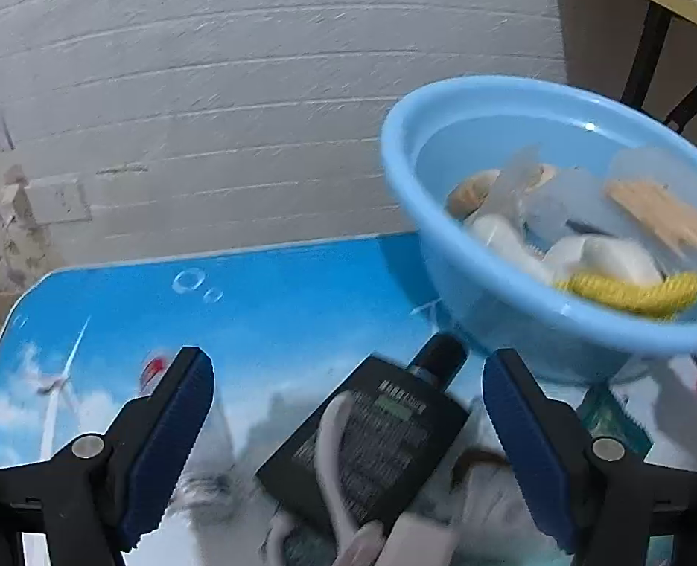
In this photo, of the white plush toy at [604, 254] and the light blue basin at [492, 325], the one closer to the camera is the white plush toy.
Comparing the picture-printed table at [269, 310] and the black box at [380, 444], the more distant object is the picture-printed table.
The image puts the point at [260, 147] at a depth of 70 centimetres.
